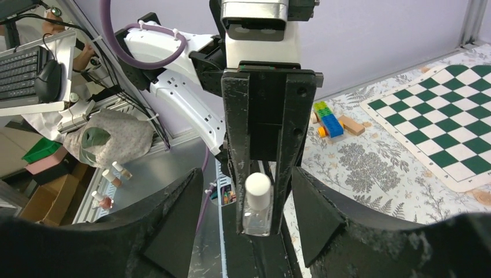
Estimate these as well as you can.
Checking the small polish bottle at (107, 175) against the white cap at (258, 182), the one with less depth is the white cap.
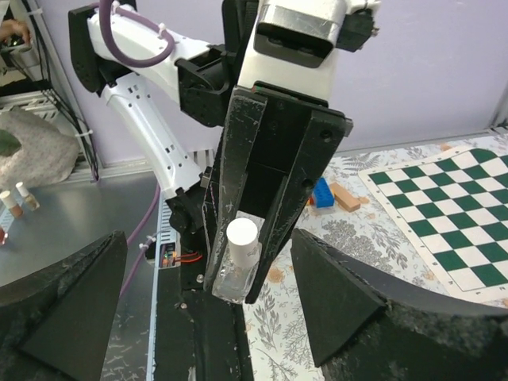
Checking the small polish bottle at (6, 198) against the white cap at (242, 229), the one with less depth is the white cap.
